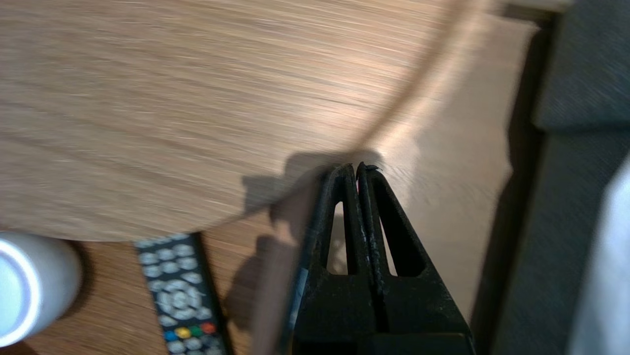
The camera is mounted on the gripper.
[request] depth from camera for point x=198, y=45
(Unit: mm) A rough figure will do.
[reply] 171 mm.
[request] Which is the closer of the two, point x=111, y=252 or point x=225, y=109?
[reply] Point x=225, y=109.
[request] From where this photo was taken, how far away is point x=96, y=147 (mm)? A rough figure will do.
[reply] 177 mm.
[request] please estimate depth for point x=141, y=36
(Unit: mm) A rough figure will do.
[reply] 173 mm.
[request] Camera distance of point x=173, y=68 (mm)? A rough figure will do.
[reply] 173 mm.
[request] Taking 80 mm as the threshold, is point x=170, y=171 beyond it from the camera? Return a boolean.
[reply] True
